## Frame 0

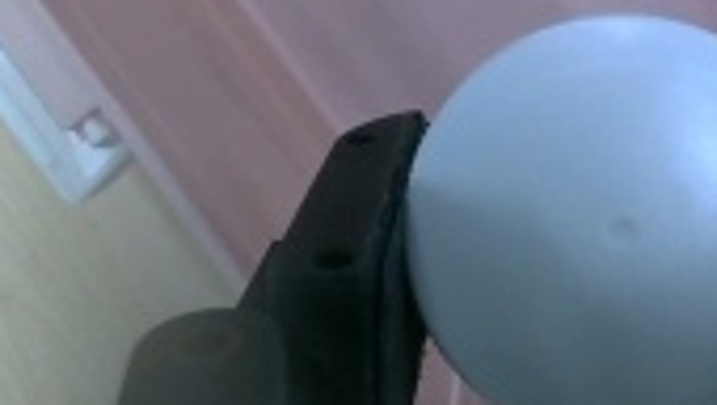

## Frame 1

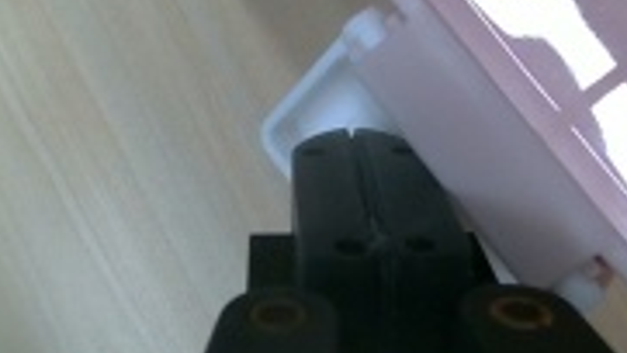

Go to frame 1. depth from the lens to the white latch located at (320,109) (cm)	14.9
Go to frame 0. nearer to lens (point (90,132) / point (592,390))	point (592,390)
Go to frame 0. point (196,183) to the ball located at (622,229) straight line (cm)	11.5
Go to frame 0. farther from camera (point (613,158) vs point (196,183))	point (196,183)
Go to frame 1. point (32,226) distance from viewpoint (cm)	23.8
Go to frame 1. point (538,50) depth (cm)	20.0
